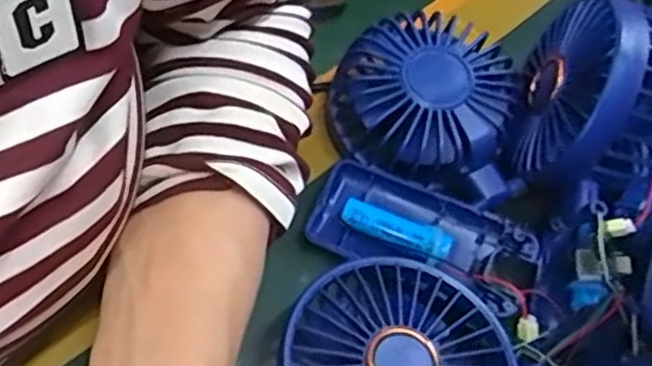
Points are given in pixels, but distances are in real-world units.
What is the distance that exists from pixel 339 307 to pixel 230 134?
0.078m

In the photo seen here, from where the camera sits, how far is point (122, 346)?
0.215m

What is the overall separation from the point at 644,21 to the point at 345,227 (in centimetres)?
14.8

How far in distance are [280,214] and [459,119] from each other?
108 millimetres

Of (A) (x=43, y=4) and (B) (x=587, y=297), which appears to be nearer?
(A) (x=43, y=4)

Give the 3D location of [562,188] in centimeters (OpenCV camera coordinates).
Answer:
(10.0, 0.2, 33.1)

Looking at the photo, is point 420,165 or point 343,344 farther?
point 420,165

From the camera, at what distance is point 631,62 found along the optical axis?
311mm

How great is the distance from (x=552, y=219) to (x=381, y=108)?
8.9 centimetres

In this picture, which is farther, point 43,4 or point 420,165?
point 420,165

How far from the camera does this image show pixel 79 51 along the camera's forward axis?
7.02 inches

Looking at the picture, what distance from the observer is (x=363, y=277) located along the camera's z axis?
28.6cm

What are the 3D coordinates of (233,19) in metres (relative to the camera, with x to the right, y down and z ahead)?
(-0.038, -0.066, 0.282)

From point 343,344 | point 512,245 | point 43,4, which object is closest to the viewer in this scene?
point 43,4

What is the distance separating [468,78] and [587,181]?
0.219 ft

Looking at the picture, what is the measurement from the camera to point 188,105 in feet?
0.891

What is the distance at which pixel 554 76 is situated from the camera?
340mm

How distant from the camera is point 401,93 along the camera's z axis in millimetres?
332

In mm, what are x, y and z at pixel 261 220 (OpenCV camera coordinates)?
(-24, 14, 259)

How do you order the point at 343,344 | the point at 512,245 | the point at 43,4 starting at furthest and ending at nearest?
the point at 512,245
the point at 343,344
the point at 43,4

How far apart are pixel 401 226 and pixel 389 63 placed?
75mm

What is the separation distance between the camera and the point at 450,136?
0.330 metres

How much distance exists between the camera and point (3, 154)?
0.174 meters
